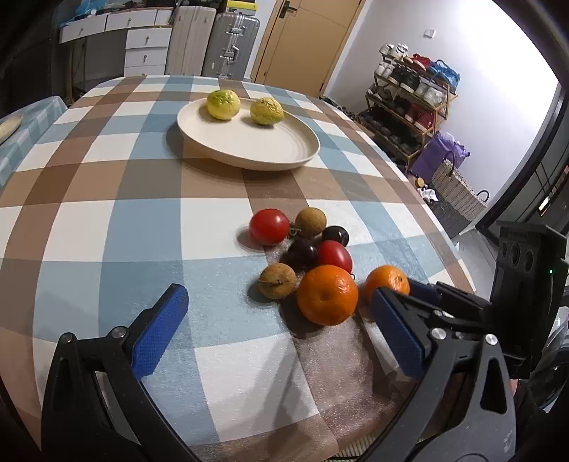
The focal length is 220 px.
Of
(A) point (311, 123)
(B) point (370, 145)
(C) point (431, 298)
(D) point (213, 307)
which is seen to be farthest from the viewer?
(B) point (370, 145)

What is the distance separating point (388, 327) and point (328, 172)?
0.24m

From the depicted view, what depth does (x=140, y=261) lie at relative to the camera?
13.5 cm

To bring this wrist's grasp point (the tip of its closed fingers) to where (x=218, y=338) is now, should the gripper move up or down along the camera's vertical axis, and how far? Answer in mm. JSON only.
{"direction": "down", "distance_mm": 39}

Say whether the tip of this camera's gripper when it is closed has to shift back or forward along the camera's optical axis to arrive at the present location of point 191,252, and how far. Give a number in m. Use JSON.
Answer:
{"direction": "forward", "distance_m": 0.025}

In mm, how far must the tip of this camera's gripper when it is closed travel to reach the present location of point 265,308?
31

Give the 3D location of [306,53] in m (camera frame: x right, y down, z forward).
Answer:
(0.313, -1.925, 1.932)

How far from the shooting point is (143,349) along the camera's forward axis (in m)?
0.06

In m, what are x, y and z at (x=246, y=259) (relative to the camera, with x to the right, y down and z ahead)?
(-0.025, 0.029, 0.167)

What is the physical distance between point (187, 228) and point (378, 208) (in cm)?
24.4

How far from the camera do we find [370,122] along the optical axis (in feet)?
5.26

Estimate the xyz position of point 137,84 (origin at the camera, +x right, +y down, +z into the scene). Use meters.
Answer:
(-0.326, -0.319, 0.349)

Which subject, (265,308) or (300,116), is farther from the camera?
(300,116)

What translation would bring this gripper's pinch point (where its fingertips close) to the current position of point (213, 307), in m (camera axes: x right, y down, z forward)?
(-0.043, 0.022, 0.004)

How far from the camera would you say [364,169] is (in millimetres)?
349

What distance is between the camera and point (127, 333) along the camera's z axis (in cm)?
6.0

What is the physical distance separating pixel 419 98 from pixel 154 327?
1.78 metres

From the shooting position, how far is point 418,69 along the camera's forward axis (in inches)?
42.37

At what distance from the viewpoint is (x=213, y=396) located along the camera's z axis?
0.10m

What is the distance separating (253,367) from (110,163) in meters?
0.24

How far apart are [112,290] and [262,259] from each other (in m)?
0.12

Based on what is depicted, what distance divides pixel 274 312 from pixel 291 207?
111mm

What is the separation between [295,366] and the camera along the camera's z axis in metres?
0.12

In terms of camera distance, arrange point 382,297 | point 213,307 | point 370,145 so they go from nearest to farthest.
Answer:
point 382,297, point 213,307, point 370,145

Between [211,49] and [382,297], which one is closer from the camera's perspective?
[382,297]

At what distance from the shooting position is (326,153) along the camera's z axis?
0.34 m

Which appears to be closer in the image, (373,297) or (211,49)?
(373,297)
